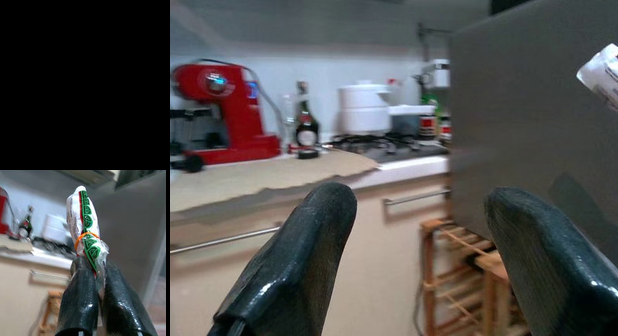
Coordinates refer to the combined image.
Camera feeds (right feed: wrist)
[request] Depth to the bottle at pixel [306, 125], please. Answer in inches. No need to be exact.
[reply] 40 inches
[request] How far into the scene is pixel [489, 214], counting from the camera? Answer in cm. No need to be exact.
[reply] 10 centimetres
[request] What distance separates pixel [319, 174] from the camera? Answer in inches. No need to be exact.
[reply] 25 inches
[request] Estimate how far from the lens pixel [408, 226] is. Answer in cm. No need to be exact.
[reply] 77 centimetres
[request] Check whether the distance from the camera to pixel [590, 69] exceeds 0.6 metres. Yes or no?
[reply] No
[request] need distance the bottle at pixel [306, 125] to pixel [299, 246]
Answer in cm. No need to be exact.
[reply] 101 centimetres
